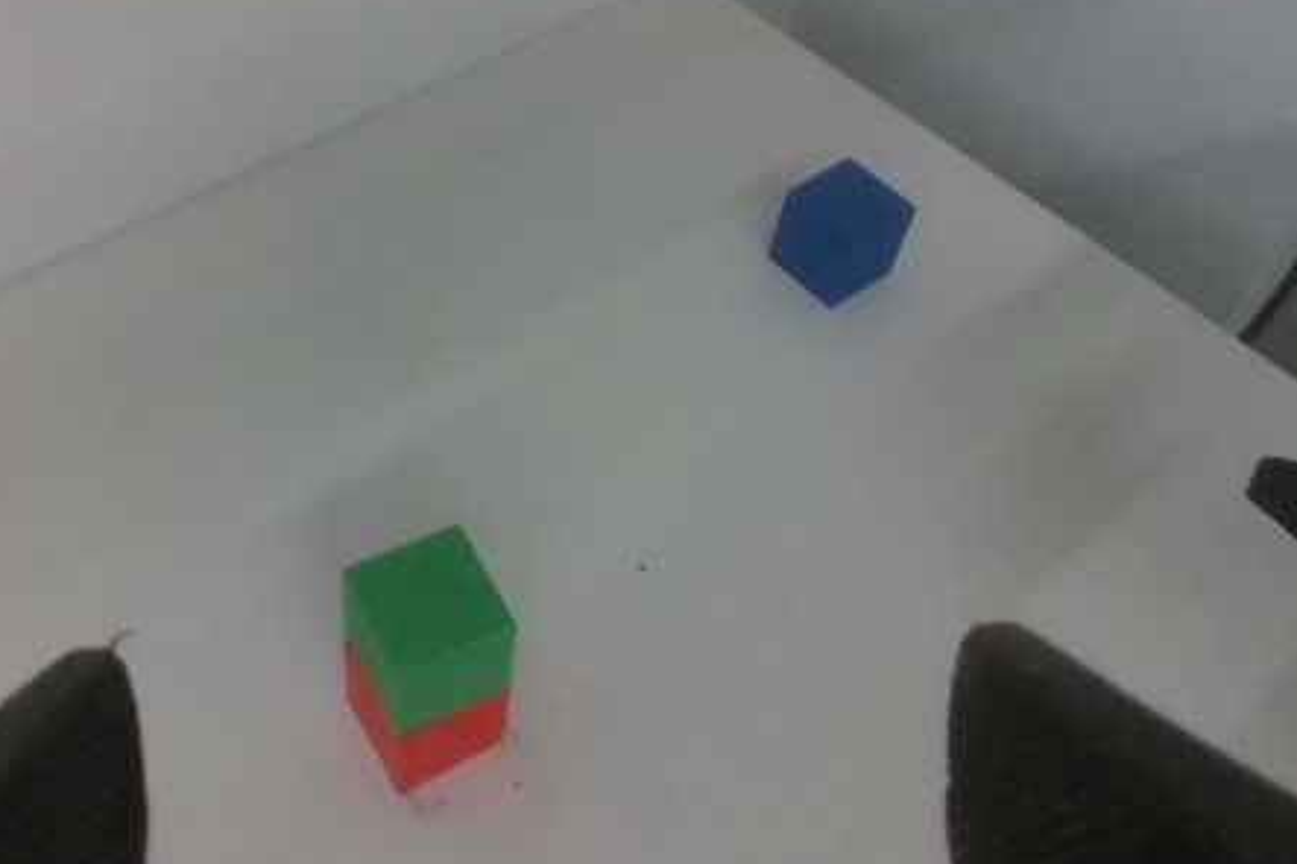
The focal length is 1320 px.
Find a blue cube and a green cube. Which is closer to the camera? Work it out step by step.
Blue cube: pixel (841, 224), depth ≈ 69.3 cm
Green cube: pixel (425, 610), depth ≈ 48.7 cm
Compare the depths: 48.7 < 69.3
Closer: green cube
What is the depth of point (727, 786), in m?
0.56
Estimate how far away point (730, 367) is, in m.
0.70
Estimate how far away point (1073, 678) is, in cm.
10.3
